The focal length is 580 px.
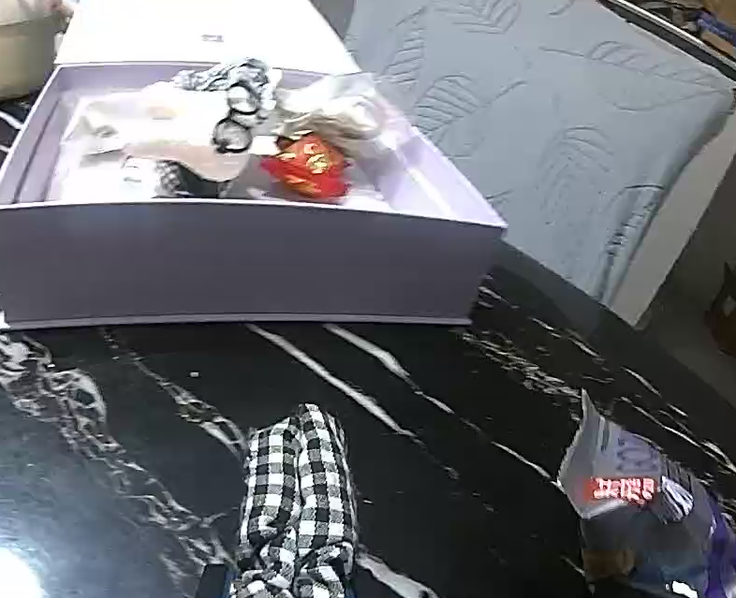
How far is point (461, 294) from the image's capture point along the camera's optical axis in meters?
0.281

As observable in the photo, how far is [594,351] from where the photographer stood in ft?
1.041

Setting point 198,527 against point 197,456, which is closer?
point 198,527

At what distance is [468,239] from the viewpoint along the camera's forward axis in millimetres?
260

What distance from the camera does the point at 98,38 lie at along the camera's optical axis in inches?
14.61

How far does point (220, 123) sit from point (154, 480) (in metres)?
0.171

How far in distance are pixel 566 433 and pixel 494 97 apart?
1.522ft

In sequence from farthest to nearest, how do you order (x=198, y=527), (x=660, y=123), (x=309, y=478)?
(x=660, y=123)
(x=198, y=527)
(x=309, y=478)

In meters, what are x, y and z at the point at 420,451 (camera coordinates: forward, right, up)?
(0.216, 0.021, -0.058)

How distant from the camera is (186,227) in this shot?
21.2 centimetres

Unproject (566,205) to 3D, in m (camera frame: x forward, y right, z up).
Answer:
(0.588, 0.212, 0.107)

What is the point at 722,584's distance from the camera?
136 mm

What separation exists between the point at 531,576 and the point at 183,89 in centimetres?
27.6

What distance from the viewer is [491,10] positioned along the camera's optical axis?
612 millimetres

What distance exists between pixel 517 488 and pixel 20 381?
0.200m

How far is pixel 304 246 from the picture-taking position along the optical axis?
0.236 m

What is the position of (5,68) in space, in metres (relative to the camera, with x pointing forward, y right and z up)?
(0.394, -0.291, 0.218)

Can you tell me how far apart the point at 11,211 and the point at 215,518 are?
134mm

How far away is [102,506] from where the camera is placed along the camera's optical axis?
0.159 meters

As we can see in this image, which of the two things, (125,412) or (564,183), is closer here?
(125,412)

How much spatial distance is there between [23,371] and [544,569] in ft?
0.701

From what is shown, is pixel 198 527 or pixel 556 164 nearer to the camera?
pixel 198 527

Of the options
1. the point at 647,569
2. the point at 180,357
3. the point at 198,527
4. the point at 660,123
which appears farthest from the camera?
the point at 660,123
